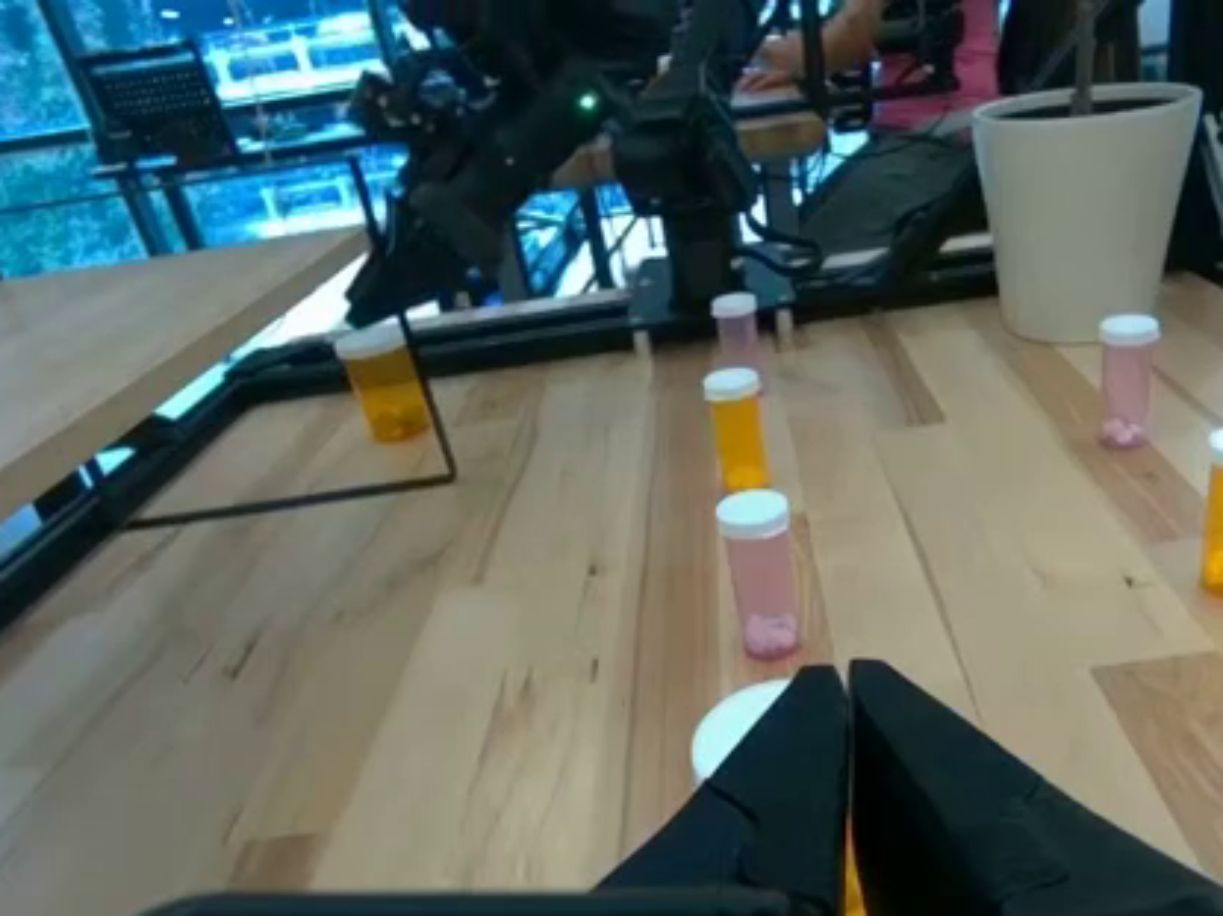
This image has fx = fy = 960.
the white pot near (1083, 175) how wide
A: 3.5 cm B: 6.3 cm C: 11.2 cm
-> C
